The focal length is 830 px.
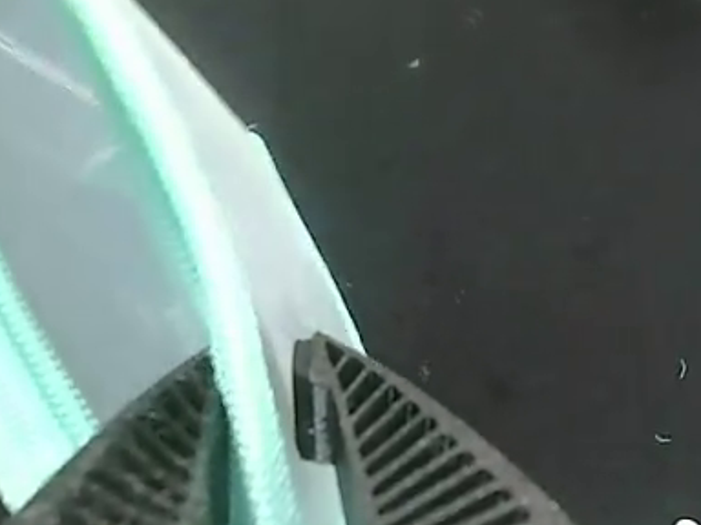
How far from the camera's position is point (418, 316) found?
33.0cm

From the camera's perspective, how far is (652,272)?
38.5 cm

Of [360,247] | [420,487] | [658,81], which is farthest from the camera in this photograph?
[658,81]

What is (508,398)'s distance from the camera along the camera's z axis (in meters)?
0.334

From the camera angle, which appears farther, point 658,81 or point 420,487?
point 658,81

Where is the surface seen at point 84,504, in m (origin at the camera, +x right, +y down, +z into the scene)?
(-0.029, 0.026, 0.092)

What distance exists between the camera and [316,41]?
354mm

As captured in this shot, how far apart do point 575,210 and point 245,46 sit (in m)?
0.165

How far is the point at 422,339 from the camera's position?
328 millimetres

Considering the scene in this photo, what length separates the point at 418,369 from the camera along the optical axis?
1.058ft

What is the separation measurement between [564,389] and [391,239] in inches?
3.77

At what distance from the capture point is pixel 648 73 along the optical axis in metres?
0.426

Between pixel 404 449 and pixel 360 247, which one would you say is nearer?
pixel 404 449

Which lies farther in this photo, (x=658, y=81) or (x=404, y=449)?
(x=658, y=81)

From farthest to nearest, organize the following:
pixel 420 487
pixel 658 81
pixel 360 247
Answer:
pixel 658 81
pixel 360 247
pixel 420 487

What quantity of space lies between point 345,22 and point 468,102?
0.216ft

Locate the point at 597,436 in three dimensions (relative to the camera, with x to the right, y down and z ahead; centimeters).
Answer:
(10.2, 7.2, 34.4)

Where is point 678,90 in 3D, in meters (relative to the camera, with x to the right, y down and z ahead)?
(0.170, -0.090, 0.431)

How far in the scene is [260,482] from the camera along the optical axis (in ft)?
0.369

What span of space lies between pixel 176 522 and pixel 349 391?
1.27 inches

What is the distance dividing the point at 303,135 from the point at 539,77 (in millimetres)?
131

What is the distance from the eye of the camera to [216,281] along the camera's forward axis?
0.361ft

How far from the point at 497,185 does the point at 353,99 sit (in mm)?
75
